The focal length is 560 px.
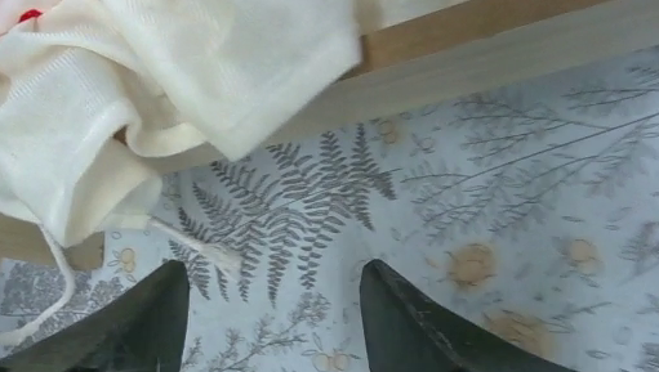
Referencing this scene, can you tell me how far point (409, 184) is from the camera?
0.29 m

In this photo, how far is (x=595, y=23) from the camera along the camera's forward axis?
16.4 cm

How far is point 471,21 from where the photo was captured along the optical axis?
0.16 m

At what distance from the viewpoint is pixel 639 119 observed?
0.25 metres

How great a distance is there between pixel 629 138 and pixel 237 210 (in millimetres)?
198

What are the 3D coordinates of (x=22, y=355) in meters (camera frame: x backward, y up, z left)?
(-0.079, -0.026, 0.046)

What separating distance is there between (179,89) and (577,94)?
18.6 cm

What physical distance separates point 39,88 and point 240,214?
0.518 feet

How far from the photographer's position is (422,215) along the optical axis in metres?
0.28

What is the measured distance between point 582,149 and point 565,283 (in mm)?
60

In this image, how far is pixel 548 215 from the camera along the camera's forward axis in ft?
0.84

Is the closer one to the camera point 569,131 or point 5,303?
point 569,131

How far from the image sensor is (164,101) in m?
0.18

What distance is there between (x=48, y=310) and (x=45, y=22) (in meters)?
0.24

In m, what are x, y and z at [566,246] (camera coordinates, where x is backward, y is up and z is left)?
(-0.250, -0.026, -0.102)

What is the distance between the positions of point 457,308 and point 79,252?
0.23m

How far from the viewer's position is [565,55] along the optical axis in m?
0.19

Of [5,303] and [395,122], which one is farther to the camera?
[5,303]

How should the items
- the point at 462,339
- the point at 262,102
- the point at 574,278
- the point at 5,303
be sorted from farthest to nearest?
1. the point at 5,303
2. the point at 574,278
3. the point at 262,102
4. the point at 462,339

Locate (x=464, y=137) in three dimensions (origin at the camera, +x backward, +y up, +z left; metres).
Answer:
(-0.281, 0.024, -0.065)

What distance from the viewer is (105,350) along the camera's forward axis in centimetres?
8.3

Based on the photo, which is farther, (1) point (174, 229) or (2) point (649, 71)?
(1) point (174, 229)

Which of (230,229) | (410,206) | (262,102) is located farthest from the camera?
(230,229)
